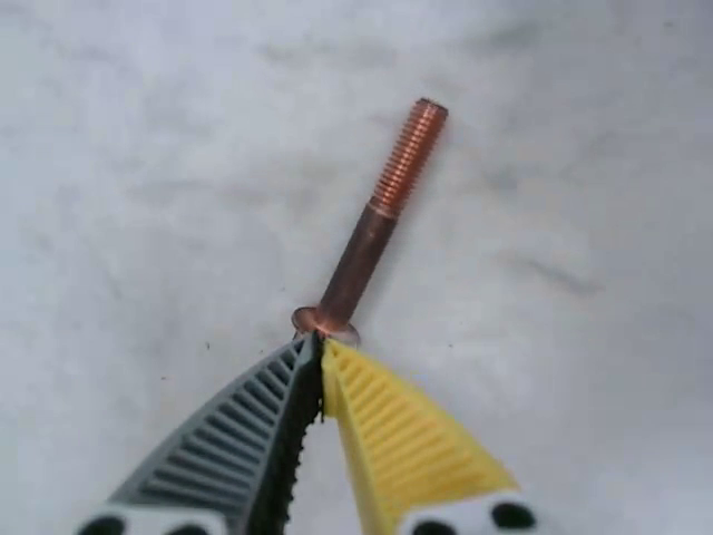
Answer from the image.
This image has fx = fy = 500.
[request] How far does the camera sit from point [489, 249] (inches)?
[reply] 5.7 inches
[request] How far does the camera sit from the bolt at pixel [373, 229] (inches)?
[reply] 5.5 inches
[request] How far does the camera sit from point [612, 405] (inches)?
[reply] 6.0 inches
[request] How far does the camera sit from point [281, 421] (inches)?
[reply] 3.9 inches
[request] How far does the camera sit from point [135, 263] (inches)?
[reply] 6.3 inches
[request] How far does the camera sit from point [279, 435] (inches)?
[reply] 3.7 inches
